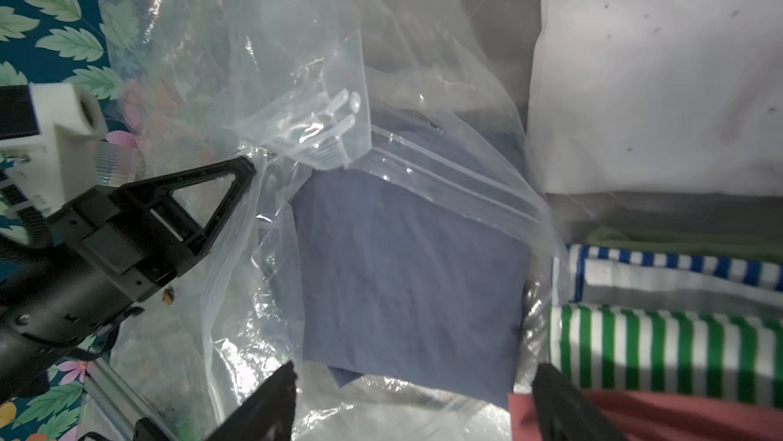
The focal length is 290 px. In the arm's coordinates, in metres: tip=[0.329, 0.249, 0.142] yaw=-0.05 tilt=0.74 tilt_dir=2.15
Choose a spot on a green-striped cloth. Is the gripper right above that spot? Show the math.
Green-striped cloth: at (745, 359)
Where the gripper would land: (476, 323)
Error right in the picture ≈ 0.107 m
Error up in the picture ≈ 0.001 m
Picture right, in the arm's axes = (cos(yaw), sin(yaw)) = (cos(-0.05), sin(-0.05)) = (0.999, -0.050)
Picture up, in the arm's axes = (-sin(yaw), cos(yaw)) = (0.050, 0.999)
Move = error right × picture right + error up × picture up = 0.107 × (0.999, -0.050) + 0.001 × (0.050, 0.999) = (0.107, -0.004) m
Goal = tip + move = (0.329, 0.249) + (0.107, -0.004) = (0.436, 0.245) m
Distance to move = √(0.107² + (-0.004)²) = 0.107 m
Lined up (within 0.02 m)? 0.107 ≥ 0.02, so no
